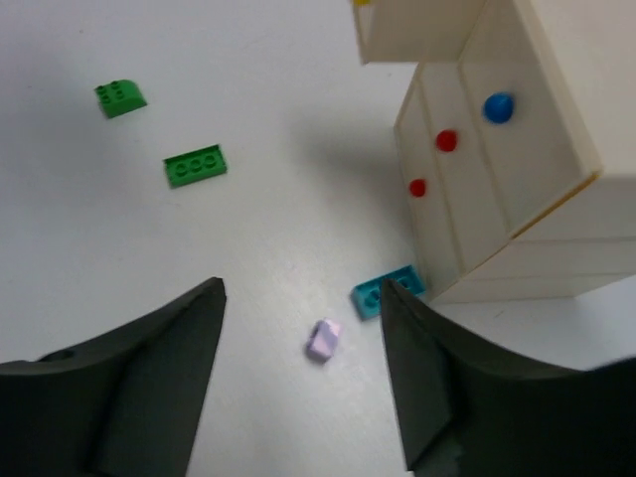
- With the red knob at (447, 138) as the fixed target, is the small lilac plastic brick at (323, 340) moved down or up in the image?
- Up
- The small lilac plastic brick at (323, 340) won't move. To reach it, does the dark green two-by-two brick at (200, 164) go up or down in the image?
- Down
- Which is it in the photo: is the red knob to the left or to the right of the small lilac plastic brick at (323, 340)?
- Right
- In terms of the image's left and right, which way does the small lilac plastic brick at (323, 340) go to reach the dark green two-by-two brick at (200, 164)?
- Left
